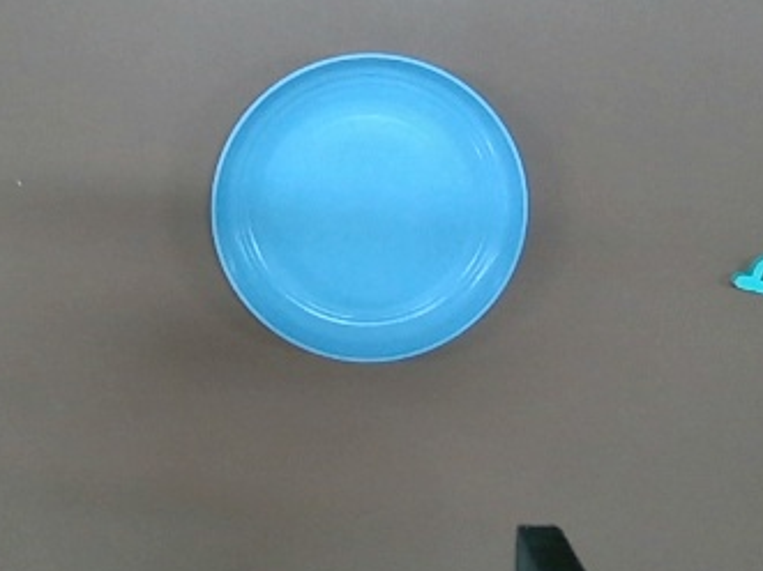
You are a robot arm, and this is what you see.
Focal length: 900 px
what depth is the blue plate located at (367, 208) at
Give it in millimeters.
It's about 573 mm away.
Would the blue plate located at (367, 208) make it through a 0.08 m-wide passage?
No
